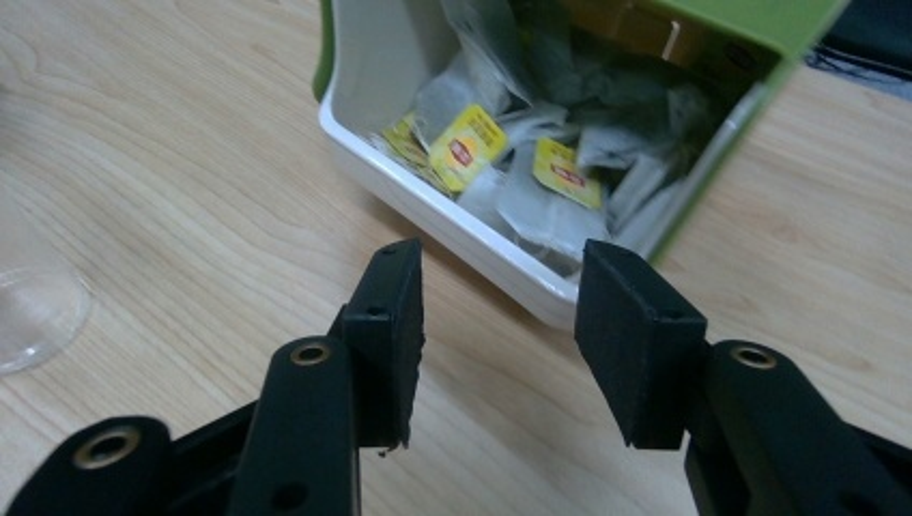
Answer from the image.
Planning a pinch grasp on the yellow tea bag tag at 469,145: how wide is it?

Roughly 3.2 centimetres.

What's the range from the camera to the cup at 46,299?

Roughly 19.4 centimetres.

